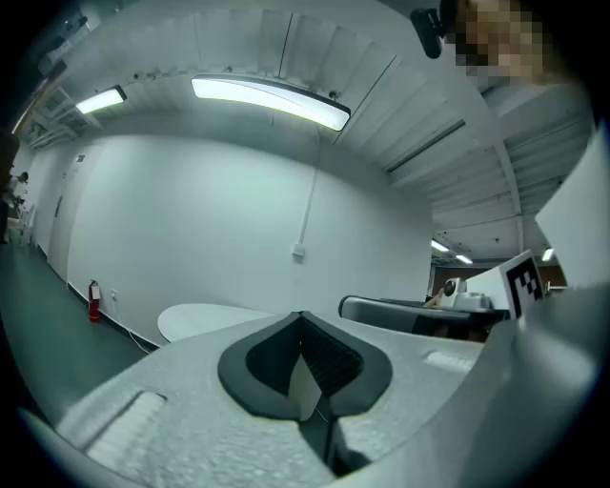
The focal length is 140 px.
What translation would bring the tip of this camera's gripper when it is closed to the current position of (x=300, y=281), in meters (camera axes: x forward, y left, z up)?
(1.083, 0.037, -0.277)

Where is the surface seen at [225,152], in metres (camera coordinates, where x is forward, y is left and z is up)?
(1.119, 0.736, 0.841)

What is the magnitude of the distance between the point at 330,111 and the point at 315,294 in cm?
139.9

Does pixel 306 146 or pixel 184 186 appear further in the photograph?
pixel 306 146

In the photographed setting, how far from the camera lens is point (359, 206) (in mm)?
1404

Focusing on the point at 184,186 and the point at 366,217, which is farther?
the point at 366,217

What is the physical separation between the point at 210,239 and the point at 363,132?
68.24 inches

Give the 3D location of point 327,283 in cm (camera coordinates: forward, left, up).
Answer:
(125.0, -20.8, -36.7)

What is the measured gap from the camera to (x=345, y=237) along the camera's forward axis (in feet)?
4.370

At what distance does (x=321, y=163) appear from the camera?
134.0 centimetres

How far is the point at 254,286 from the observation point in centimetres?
109.9

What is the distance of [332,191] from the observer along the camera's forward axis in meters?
1.339

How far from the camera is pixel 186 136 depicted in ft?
3.331

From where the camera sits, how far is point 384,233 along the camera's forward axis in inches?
57.60

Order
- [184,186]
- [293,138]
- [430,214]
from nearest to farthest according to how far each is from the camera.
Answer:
[184,186]
[293,138]
[430,214]

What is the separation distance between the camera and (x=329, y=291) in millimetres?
1249

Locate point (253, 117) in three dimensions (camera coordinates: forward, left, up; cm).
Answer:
(119.8, 54.4, 133.5)

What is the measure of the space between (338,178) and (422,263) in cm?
158.8

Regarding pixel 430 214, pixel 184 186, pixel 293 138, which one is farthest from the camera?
pixel 430 214

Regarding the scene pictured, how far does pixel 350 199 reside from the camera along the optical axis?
1382mm

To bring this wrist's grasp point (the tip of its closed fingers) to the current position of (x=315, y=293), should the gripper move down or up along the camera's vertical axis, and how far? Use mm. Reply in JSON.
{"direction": "down", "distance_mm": 389}

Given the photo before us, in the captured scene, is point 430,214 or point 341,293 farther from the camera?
point 430,214

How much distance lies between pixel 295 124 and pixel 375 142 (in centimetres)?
84.5

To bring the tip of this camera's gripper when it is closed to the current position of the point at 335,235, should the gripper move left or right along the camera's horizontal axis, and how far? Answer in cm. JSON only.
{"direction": "right", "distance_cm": 28.6}

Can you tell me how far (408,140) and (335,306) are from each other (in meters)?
1.790

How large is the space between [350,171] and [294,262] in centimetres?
112.4

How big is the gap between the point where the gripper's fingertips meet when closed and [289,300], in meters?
1.141
